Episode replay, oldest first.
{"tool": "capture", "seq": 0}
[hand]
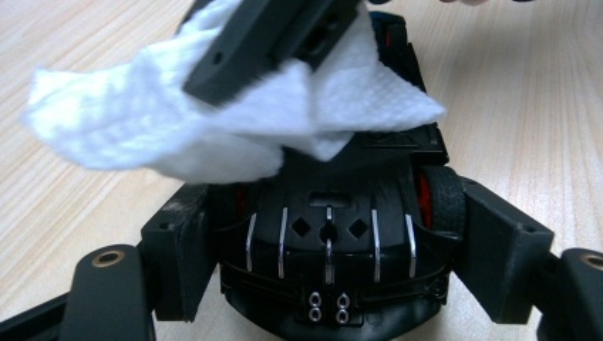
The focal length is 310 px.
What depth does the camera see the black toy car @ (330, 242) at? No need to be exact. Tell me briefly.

7 cm or so.

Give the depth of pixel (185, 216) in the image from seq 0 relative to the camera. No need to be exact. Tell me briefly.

7 cm from the camera.

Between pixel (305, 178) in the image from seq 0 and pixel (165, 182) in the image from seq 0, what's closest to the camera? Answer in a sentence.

Pixel (305, 178) in the image from seq 0 is closest.

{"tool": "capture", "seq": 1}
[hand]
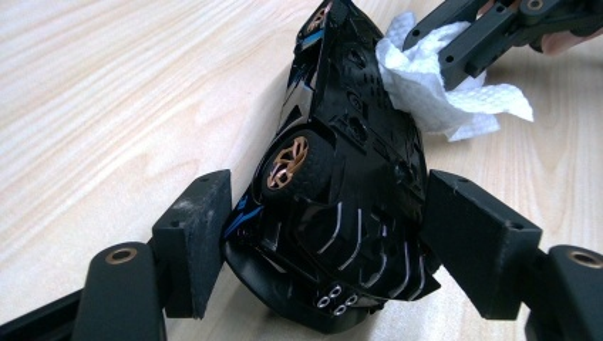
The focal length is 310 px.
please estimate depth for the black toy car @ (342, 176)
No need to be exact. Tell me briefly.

8 cm from the camera.

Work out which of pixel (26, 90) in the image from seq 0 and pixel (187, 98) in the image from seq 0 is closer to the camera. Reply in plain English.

Pixel (187, 98) in the image from seq 0, by the look of it.

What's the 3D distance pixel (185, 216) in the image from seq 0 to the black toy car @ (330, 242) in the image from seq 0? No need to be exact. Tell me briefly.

Best guess: 3 cm.

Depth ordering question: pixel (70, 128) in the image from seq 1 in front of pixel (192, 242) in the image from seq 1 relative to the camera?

No.

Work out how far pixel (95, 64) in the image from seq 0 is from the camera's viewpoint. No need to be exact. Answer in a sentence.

I'd estimate 19 cm.

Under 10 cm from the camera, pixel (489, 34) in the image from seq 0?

No.

